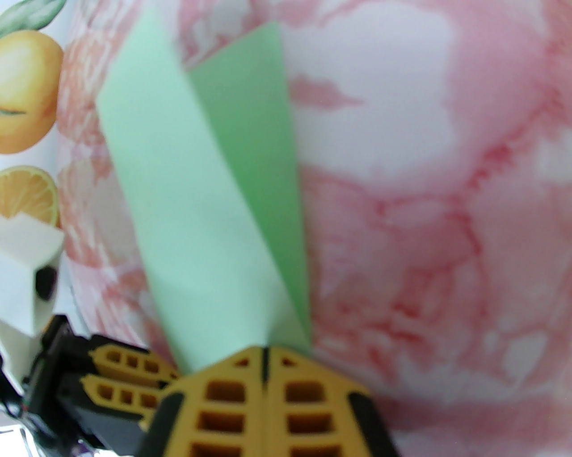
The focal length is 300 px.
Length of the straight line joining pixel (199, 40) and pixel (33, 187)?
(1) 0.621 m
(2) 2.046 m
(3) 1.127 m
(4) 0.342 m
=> (1) 0.621 m
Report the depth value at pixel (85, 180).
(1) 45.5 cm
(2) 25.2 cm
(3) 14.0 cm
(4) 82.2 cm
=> (2) 25.2 cm
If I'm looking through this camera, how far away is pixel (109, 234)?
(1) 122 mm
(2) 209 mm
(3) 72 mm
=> (2) 209 mm
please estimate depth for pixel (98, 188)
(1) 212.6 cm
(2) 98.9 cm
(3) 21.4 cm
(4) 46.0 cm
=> (3) 21.4 cm
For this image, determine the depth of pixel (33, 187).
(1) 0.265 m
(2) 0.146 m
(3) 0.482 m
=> (3) 0.482 m
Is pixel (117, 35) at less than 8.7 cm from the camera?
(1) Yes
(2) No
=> (2) No
